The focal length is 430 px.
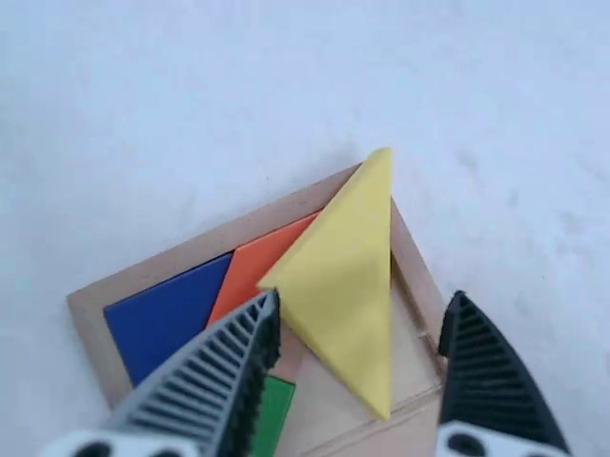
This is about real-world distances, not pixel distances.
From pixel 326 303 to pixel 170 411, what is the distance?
7.4 centimetres

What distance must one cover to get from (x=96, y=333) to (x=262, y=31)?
0.134 m

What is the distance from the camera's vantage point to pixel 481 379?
9.4 centimetres

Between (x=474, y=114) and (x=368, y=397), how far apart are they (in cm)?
11.9

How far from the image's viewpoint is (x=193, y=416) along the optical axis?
8.2 centimetres

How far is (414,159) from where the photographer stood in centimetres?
17.4

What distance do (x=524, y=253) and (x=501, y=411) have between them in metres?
0.100

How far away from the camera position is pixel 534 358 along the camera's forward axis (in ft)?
0.534

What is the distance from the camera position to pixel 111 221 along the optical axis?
0.164 m

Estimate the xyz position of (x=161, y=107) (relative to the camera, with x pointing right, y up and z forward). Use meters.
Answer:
(-0.057, 0.049, 0.172)

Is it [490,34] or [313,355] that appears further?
[490,34]

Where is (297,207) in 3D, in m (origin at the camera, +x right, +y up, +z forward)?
(-0.003, 0.009, 0.164)

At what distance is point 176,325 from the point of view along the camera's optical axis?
151 millimetres

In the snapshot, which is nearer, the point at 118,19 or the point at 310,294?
the point at 310,294

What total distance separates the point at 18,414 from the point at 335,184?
0.462ft

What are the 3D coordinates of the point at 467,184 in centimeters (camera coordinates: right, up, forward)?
(6.5, 1.8, 17.3)

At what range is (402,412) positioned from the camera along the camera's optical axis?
156 mm

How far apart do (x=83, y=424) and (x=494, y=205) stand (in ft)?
0.568

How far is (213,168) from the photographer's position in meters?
0.169

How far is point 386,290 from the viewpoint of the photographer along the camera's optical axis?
0.513 ft

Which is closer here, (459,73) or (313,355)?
(313,355)
